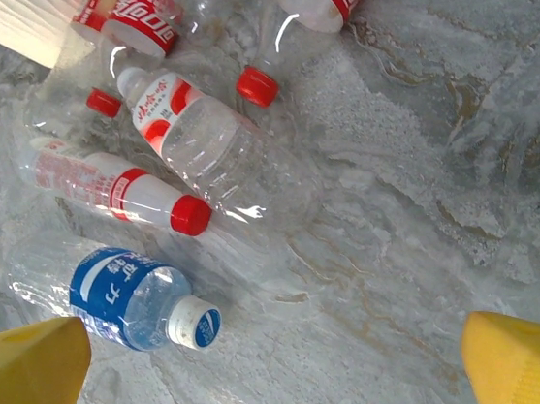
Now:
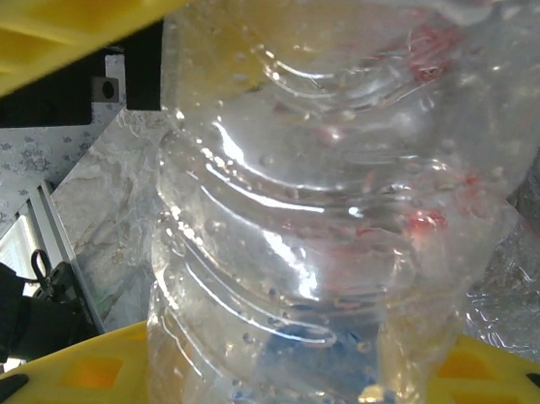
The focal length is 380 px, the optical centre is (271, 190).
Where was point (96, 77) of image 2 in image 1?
moved
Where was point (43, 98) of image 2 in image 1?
moved
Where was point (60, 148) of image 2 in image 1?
out of view
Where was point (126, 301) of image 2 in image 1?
out of view
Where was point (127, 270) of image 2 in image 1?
out of view
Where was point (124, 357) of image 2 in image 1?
on the gripper
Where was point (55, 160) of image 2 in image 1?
out of view
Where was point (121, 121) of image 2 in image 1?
out of view
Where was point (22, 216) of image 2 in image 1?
out of view
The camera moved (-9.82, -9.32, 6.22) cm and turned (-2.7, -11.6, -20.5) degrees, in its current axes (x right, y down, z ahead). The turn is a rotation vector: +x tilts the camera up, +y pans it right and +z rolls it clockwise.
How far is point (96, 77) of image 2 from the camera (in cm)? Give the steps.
Same point in image 1: it moved, so can't triangulate
Depth ≈ 13.3 cm
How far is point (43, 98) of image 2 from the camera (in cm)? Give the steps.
Same point in image 1: it moved, so can't triangulate
Depth ≈ 10.8 cm
